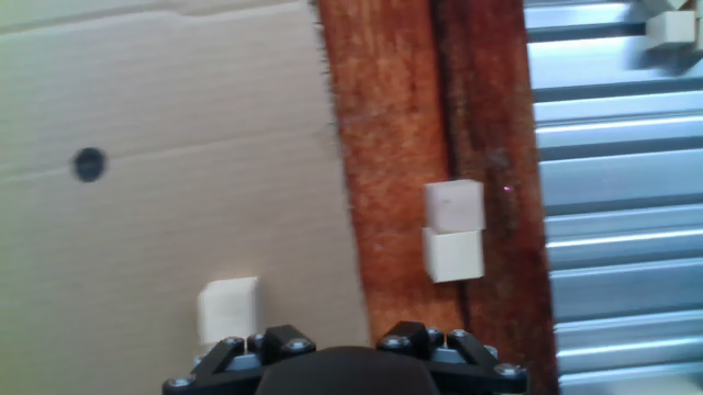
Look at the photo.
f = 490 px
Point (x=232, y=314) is 4.0cm above the table.
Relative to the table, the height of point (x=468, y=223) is 3.0cm.
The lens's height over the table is 33.3cm.
